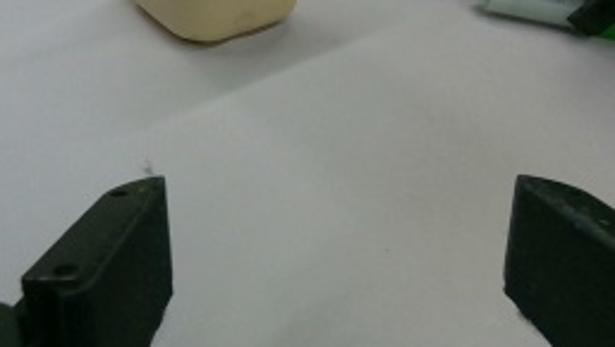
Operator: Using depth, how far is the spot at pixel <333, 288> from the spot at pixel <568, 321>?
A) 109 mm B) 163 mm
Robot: A) 109 mm
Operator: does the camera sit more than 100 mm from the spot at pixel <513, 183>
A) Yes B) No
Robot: A) Yes
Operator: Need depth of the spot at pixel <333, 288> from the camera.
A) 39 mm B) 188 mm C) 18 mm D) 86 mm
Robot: B) 188 mm
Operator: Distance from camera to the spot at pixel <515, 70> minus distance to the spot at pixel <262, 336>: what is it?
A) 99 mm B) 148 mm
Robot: B) 148 mm
